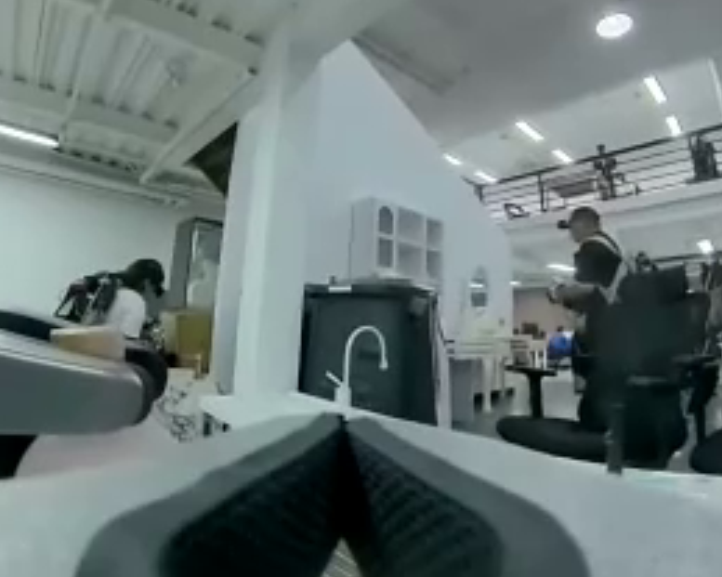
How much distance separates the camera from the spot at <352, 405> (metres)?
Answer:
About 2.047 metres.
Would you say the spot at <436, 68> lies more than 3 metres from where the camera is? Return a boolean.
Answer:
true
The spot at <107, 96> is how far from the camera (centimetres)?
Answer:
It's about 322.8 centimetres away.
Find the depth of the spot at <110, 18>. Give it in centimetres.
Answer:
That's 193.2 centimetres.
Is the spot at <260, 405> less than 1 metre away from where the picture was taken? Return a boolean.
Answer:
false
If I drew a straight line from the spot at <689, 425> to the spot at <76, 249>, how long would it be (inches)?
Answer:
Somewhere around 225.3 inches.
